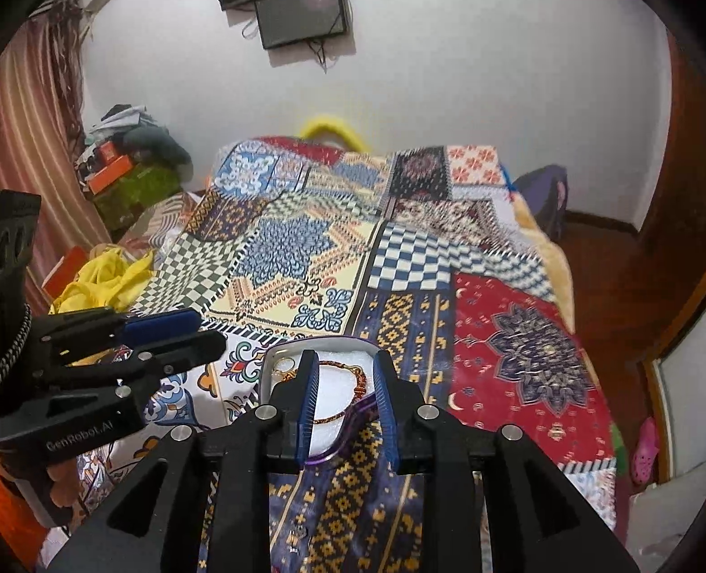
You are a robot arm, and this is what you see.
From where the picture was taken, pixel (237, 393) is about 21.9 cm away.
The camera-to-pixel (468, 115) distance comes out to 105.4 cm.
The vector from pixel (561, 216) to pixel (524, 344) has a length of 123.5 cm.
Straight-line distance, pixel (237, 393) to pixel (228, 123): 153.7 cm.
